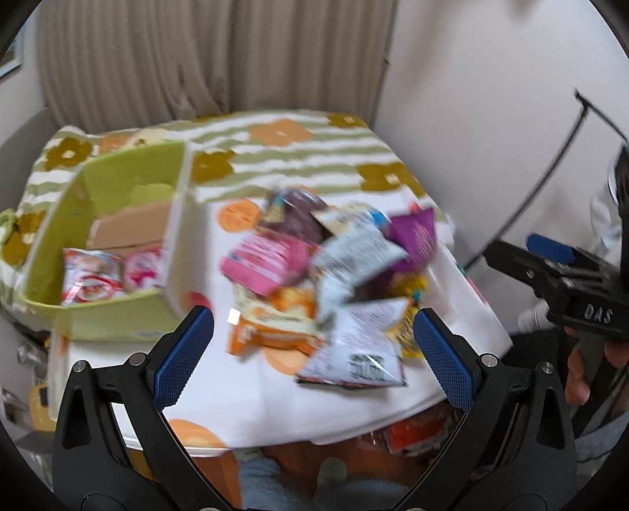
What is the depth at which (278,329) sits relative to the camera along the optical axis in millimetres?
238

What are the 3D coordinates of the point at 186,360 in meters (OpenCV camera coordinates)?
(-0.053, 0.048, 0.080)

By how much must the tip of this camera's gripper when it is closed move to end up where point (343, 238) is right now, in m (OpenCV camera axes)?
(0.030, -0.040, 0.134)

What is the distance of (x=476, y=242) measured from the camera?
69.8cm

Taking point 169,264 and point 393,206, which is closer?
point 169,264

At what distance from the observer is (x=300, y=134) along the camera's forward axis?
0.926m

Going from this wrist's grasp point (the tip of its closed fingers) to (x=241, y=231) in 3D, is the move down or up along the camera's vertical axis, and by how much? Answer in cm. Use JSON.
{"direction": "up", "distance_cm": 5.3}

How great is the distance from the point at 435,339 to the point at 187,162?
0.345 m

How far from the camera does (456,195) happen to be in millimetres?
758

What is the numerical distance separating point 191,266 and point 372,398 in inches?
11.14

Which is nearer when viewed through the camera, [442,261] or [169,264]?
[169,264]

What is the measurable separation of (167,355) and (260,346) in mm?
194

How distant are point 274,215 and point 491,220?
685 mm

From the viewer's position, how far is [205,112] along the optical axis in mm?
968

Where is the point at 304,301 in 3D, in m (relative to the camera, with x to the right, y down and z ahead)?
(-0.012, 0.063, 0.258)

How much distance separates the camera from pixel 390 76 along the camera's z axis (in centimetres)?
96.9

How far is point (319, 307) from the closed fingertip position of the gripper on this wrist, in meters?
0.117

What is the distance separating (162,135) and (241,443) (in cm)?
109.7

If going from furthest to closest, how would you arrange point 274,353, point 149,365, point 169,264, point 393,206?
point 393,206 > point 274,353 > point 169,264 > point 149,365

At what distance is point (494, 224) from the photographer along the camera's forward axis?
0.613m

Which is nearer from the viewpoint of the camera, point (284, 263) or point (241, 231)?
point (284, 263)

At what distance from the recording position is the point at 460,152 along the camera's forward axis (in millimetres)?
703

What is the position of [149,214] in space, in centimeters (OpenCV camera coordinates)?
(-28.7, -5.0, 34.4)

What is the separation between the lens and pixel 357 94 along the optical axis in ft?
3.694

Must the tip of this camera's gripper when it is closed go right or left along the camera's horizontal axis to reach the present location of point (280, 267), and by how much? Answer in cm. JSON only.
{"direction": "left", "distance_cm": 4.0}

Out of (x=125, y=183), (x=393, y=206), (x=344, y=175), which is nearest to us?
(x=125, y=183)

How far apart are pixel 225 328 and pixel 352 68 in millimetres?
1297
